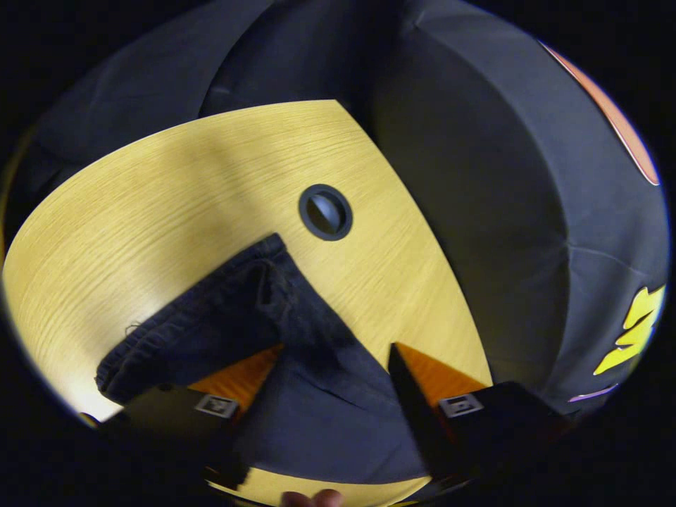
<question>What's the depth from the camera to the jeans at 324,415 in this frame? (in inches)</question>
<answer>4.9 in</answer>
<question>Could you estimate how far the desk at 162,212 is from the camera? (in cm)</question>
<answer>10.6 cm</answer>
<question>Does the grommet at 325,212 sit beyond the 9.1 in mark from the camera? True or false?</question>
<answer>false</answer>
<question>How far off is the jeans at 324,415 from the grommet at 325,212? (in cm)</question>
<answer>18.4 cm</answer>
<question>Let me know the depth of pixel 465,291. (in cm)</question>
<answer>32.0 cm</answer>
